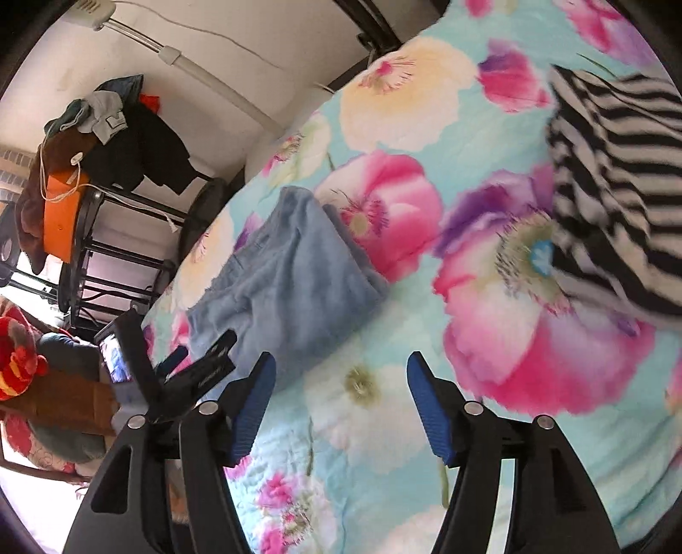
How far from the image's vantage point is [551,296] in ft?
0.571

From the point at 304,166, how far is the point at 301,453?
1.375 feet

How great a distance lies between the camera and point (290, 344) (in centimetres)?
31.5

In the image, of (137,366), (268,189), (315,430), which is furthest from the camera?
(268,189)

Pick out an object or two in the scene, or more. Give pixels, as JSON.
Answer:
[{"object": "metal rack", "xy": [128, 254]}, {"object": "black-and-white striped garment", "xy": [617, 183]}]

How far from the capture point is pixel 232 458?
0.061m

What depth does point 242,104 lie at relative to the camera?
0.486 meters

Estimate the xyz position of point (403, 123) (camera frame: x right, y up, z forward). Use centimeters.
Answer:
(8.2, 22.4, 29.9)

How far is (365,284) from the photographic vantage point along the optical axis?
0.258 meters

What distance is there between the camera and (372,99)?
325mm

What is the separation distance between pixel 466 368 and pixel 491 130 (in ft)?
0.857

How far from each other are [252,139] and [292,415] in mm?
857

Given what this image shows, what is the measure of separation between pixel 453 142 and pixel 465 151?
0.021m

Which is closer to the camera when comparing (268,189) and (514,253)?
(514,253)

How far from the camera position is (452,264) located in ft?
0.791

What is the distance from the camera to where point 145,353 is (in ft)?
0.574

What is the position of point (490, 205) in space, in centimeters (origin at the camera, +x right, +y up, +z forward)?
(14.9, 8.5, 22.6)

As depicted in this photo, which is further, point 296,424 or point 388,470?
point 296,424
